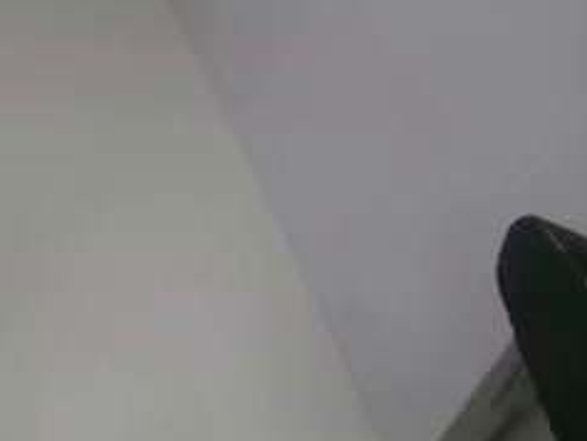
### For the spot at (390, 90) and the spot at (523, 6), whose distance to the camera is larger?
The spot at (390, 90)

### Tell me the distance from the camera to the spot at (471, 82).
12.5 inches

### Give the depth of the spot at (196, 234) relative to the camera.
18.9 inches

